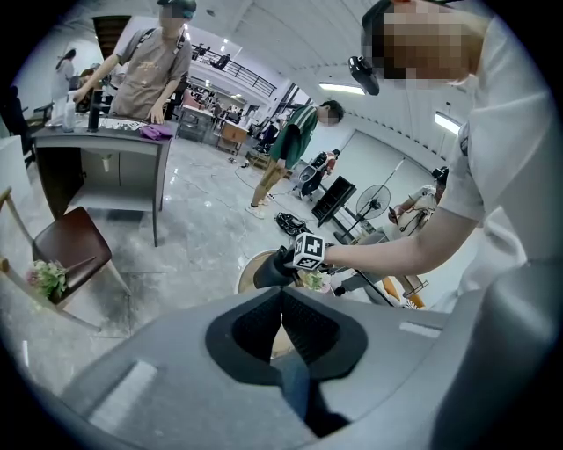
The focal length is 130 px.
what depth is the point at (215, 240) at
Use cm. 114 centimeters
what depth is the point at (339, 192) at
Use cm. 267 centimeters
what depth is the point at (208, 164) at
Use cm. 220 centimeters
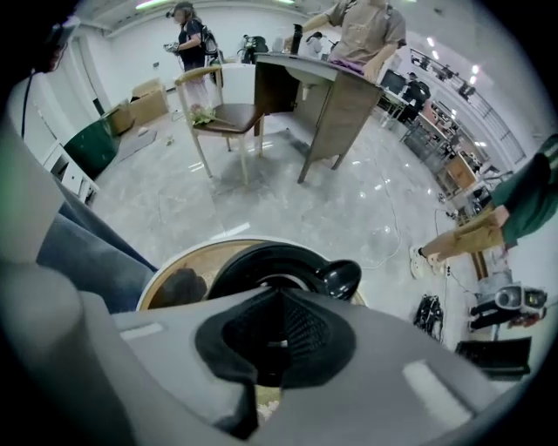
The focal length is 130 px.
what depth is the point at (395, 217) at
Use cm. 100 centimeters
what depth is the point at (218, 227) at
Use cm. 77 centimeters
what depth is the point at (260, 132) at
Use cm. 89 centimeters
